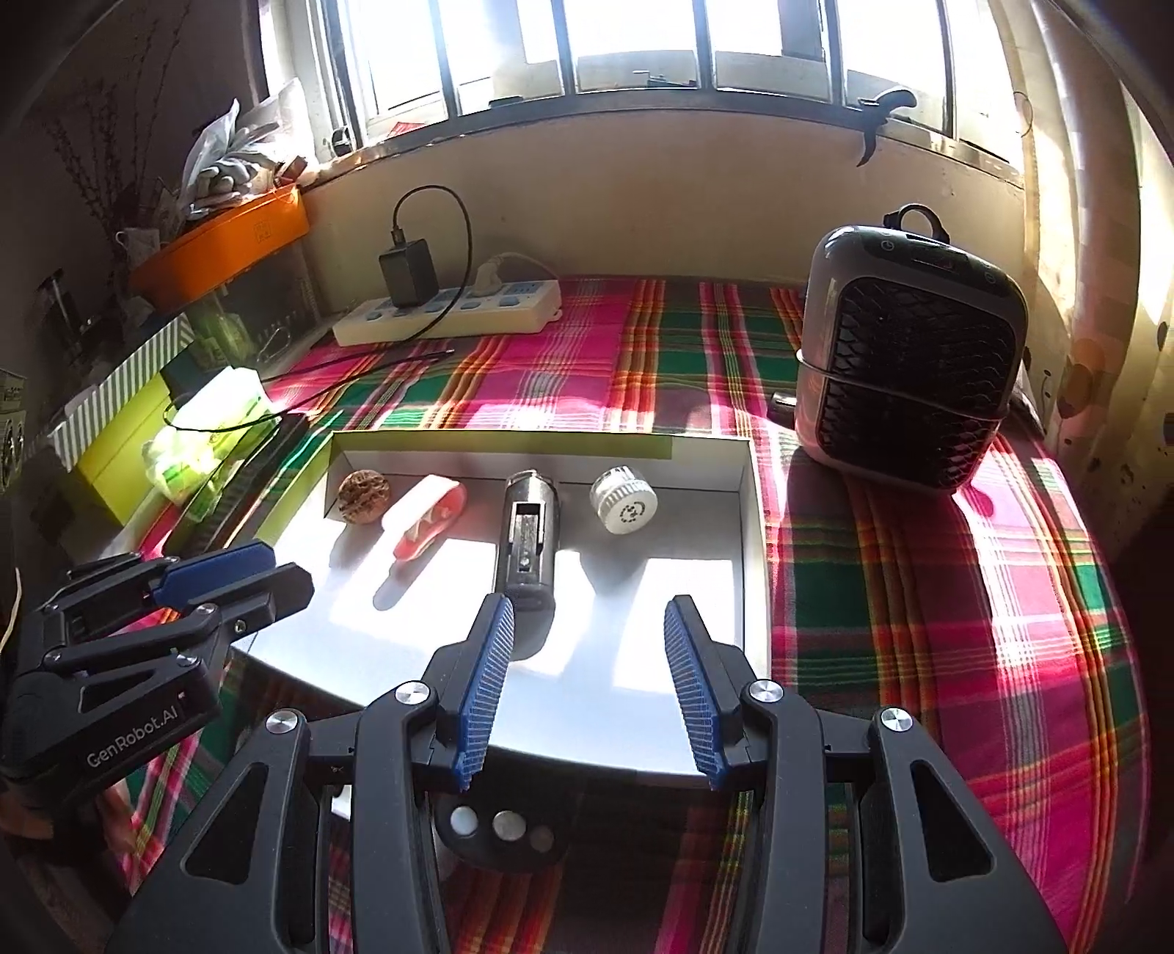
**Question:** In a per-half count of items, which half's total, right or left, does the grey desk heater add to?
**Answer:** right

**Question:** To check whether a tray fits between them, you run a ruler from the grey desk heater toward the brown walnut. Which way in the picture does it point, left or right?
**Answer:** left

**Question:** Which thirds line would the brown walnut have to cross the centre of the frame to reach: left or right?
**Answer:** right

